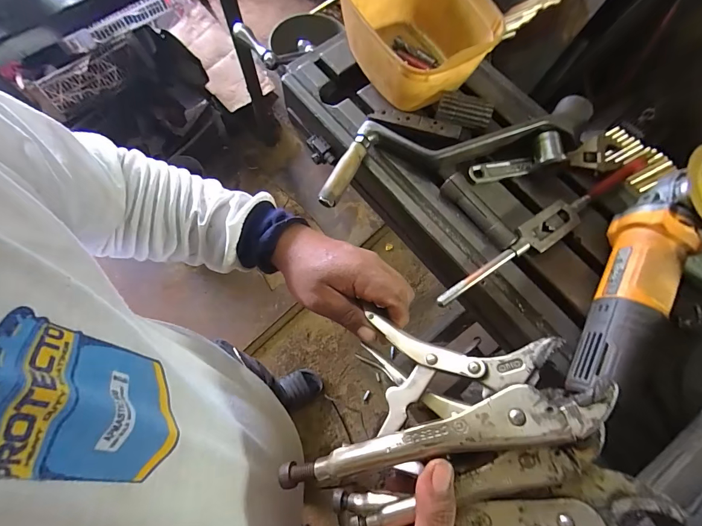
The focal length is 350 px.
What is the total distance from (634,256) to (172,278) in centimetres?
133.5

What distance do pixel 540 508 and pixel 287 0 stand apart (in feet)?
7.451

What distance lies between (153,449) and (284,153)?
146.1cm

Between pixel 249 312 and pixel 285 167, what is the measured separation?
0.619m

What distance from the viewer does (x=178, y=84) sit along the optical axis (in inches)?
52.27

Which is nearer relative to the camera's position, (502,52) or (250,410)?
(250,410)

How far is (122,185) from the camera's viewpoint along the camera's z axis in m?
0.299

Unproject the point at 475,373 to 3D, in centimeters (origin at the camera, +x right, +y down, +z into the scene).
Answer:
(8.6, 7.6, 24.1)

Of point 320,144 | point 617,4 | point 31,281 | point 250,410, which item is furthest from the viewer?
point 617,4

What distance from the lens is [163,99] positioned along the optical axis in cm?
129.6

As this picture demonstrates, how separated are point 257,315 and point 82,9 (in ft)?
3.079

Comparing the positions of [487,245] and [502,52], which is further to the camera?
[502,52]

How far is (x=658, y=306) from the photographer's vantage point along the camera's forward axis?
0.338m

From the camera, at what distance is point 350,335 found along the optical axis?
130.3 centimetres

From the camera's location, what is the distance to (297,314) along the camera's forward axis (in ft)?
4.279

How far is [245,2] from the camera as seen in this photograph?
1828 mm

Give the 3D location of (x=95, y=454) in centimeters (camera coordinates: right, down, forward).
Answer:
(-12.2, 9.1, 16.6)

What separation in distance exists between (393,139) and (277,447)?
360mm

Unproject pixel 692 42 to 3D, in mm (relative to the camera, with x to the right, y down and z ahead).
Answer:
(1273, -825, 1306)

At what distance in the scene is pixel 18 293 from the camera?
0.503ft

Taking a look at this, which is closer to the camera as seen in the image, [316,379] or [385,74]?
[385,74]

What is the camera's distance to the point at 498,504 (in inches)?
8.99

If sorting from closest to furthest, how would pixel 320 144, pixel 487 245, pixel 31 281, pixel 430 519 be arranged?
pixel 31 281
pixel 430 519
pixel 487 245
pixel 320 144
